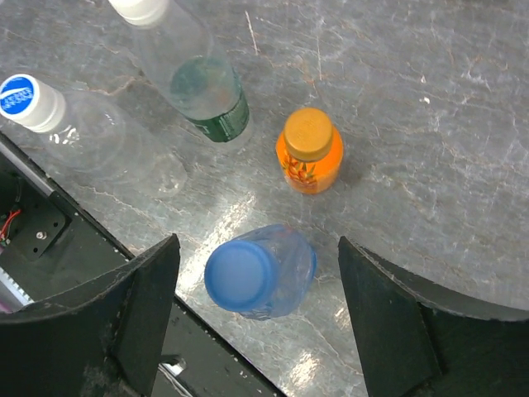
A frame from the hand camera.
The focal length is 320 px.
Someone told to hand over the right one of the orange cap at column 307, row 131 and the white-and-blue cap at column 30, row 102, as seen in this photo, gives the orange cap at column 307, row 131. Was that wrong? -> no
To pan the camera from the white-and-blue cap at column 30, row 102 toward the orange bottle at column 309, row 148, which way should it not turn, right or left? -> left
